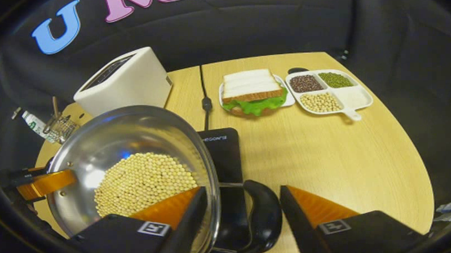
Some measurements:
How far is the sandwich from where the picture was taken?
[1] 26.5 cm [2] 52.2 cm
[1] 26.5 cm
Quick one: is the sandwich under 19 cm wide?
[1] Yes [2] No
[1] Yes
